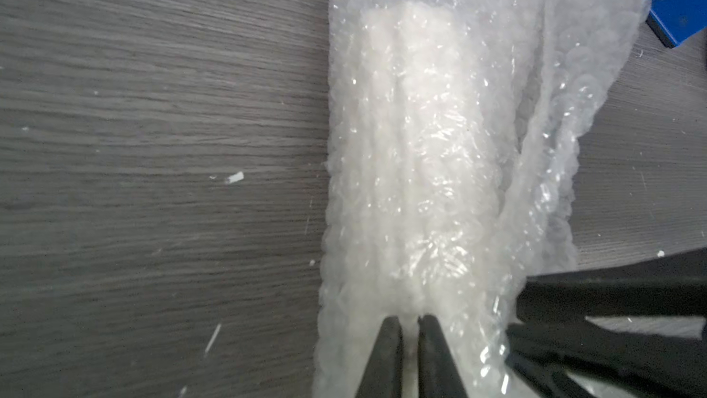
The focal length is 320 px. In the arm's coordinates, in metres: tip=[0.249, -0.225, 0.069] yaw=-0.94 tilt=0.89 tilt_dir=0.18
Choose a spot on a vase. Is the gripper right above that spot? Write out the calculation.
Vase: pixel (414, 156)
Spot straight below the gripper: (343, 315)
Offset right in the picture ≈ 0.002 m
Offset up in the picture ≈ 0.052 m
Picture right, in the arm's axes = (cos(yaw), sin(yaw)) = (cos(-0.94), sin(-0.94)) = (0.590, -0.808)
Picture up, in the arm's axes = (-sin(yaw), cos(yaw)) = (0.808, 0.590)
Move = offset right * picture right + offset up * picture up = 0.002 * (0.590, -0.808) + 0.052 * (0.808, 0.590) = (0.043, 0.029) m
Target = tip + move = (0.249, -0.225) + (0.043, 0.029) = (0.292, -0.196) m
Distance to move = sqrt(0.043^2 + 0.029^2) = 0.052 m
Lined up (within 0.02 m)? 0.052 >= 0.02, so no
